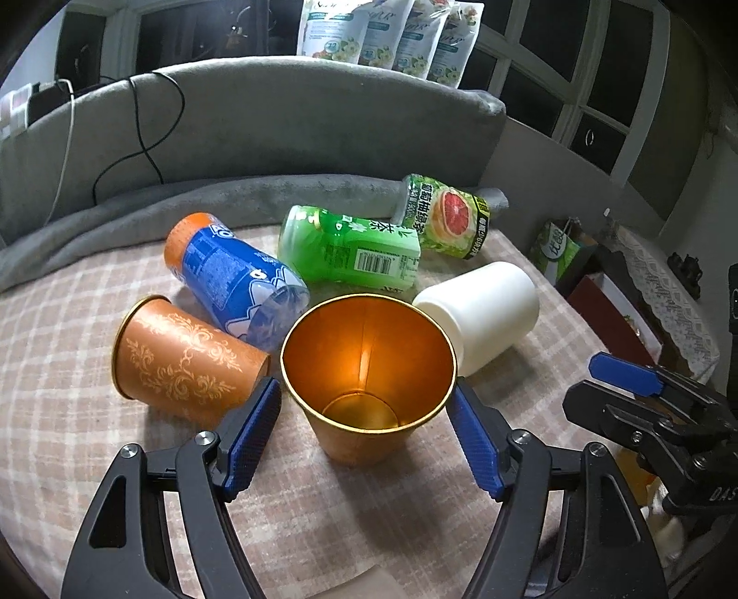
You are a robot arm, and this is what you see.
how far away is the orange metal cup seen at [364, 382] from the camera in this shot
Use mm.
I'd say 167 millimeters.
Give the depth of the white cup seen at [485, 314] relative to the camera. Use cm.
Close to 17.4 centimeters.
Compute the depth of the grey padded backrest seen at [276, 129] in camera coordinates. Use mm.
That's 267 millimeters.
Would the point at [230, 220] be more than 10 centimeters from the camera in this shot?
yes
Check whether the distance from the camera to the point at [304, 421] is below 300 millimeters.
yes
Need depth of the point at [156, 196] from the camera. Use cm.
Maybe 24.1 centimeters.
